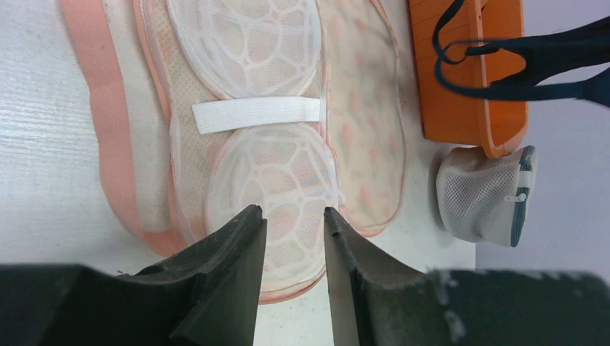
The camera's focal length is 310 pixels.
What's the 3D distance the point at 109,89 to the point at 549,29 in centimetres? 86.5 centimetres
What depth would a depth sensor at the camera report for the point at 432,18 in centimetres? 44.0 centimetres
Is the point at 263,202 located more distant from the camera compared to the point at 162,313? Yep
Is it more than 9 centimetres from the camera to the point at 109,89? Yep
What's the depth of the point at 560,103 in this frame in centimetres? 65.9 centimetres
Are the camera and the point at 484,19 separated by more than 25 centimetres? Yep
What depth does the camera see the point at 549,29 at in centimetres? 67.7 centimetres
